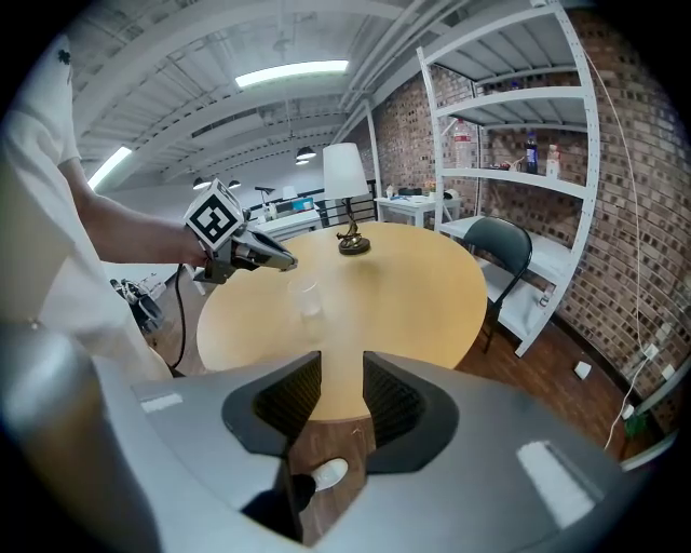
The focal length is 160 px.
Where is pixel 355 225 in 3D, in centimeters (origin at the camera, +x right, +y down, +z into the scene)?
(3.8, -19.2, 61.2)

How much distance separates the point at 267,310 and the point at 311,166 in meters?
6.93

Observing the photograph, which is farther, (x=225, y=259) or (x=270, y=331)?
(x=270, y=331)

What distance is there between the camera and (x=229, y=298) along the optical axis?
1.625ft

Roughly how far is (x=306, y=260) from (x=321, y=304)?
0.32 metres

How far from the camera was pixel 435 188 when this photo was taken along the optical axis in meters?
1.28

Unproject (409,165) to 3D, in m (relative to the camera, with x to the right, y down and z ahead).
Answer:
(0.968, -1.655, 2.111)

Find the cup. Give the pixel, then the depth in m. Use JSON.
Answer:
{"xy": [308, 299], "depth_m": 0.340}

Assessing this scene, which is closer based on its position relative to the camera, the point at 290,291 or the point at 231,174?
the point at 290,291

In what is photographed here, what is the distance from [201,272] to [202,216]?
122 mm

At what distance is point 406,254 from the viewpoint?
54.9 cm

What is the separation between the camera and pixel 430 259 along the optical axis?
19.36 inches

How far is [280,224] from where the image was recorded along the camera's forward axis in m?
1.54

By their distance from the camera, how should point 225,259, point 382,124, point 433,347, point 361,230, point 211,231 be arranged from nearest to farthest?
point 211,231, point 225,259, point 433,347, point 361,230, point 382,124

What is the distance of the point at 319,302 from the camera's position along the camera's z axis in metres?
0.36

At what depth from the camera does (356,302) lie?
1.258 ft

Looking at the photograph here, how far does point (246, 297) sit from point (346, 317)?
0.35 metres

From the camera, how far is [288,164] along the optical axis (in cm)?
541.4
